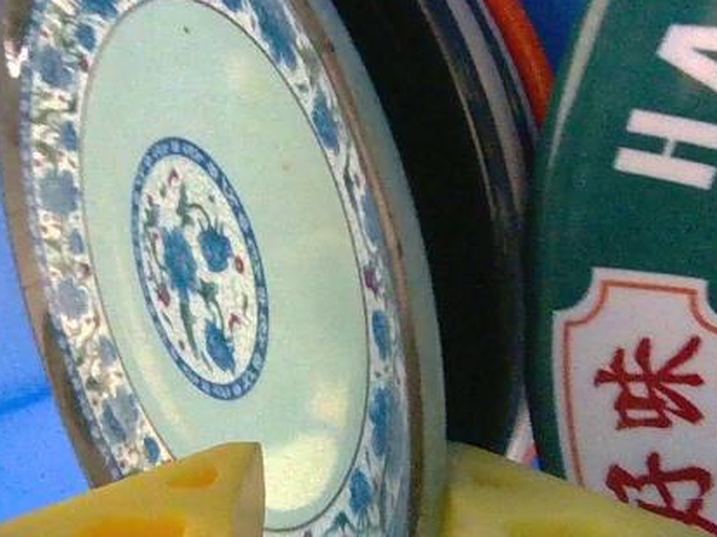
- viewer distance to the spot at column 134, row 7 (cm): 12.2
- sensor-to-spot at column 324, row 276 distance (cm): 10.9
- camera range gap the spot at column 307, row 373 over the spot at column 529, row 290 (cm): 3.2
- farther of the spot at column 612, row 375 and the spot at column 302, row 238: spot at column 302, row 238
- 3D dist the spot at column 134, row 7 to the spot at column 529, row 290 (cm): 8.8
